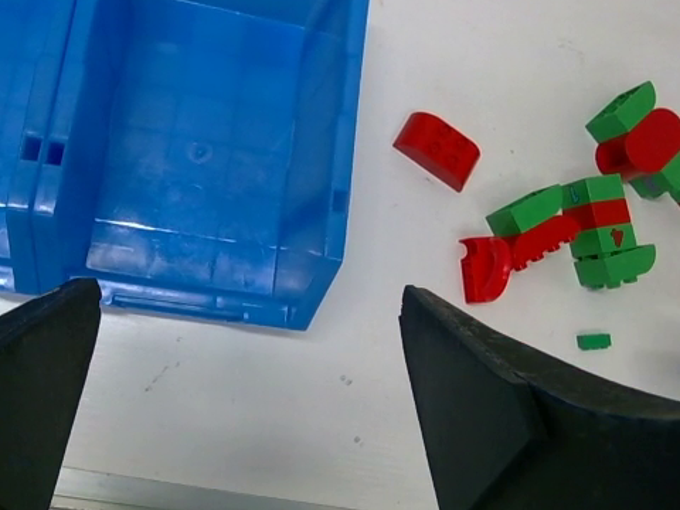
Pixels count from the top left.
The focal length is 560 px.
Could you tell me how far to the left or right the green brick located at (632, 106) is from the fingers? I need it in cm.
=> right by 28.9 centimeters
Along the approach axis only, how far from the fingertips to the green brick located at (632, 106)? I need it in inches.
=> 10.7 inches
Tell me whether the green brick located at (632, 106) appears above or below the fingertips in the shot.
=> above
